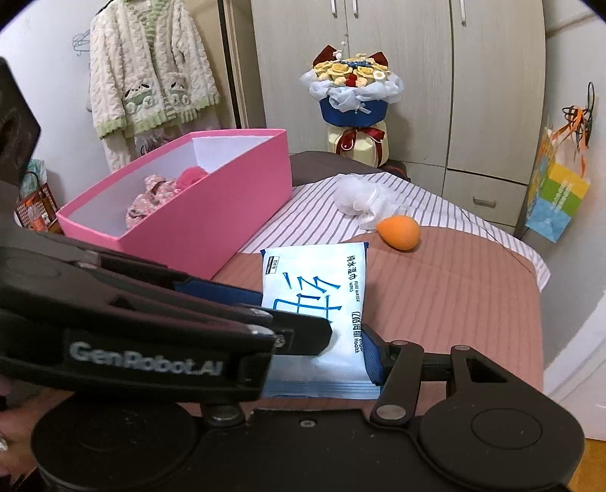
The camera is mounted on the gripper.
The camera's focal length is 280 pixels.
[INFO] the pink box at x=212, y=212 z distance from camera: 10.9 in.
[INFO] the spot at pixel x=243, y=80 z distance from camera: 40.7 in.
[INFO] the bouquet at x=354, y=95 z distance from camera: 24.0 in.
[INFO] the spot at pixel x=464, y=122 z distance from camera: 29.6 in.
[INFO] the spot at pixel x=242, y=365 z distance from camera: 3.0 in.
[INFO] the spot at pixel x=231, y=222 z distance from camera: 12.3 in.
